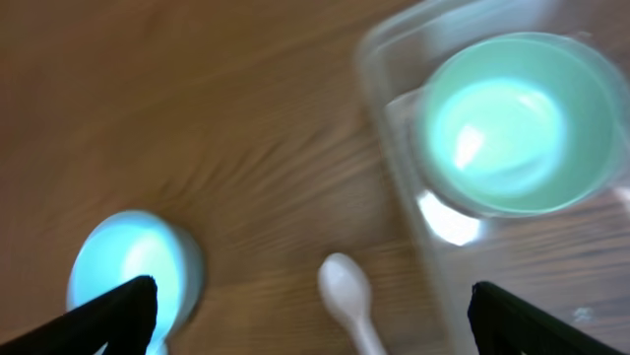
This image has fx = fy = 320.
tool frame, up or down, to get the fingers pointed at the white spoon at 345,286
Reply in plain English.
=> It's down.
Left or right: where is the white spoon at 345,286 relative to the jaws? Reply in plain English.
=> For the white spoon at 345,286, it's right.
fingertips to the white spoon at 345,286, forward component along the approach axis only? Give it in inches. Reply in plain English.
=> 5.1 in more.
